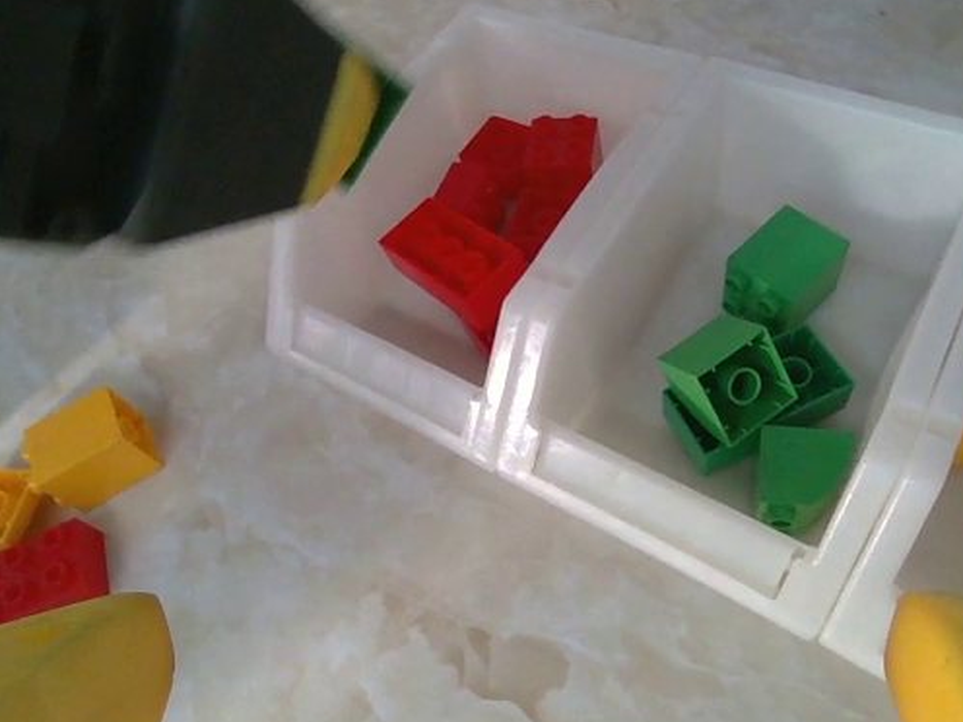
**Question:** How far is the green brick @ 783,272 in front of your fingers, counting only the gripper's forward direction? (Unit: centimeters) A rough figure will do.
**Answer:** 21 centimeters

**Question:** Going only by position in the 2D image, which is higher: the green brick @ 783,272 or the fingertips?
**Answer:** the green brick @ 783,272

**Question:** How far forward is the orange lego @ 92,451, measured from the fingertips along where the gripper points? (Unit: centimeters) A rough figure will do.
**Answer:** 19 centimeters

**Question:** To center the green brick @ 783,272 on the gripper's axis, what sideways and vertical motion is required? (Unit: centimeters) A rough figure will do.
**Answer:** 10 centimeters right; 3 centimeters down

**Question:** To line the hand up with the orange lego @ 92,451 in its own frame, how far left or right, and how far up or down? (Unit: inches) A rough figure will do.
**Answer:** 7 inches left; 4 inches down

